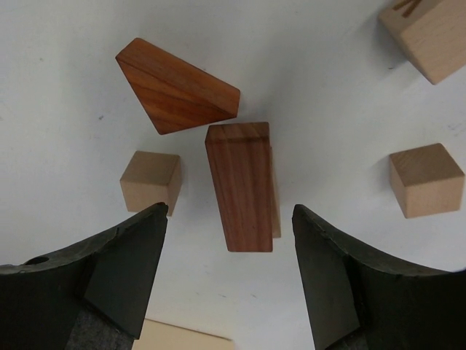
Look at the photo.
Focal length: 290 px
A crop window is centered on the lined cube near [151, 179]. To re-center it on the reddish-brown oblong wooden block near [238, 147], which way should it slide, right or left?
right

Which half of the picture (right or left) would you mask so that the part of the pale wooden box near [427, 28] stays visible?
left

Suppose the picture is mirrored left-to-right. Is the reddish-brown oblong wooden block near [238, 147] then to the left or right of the lined cube near [151, 179]?
left

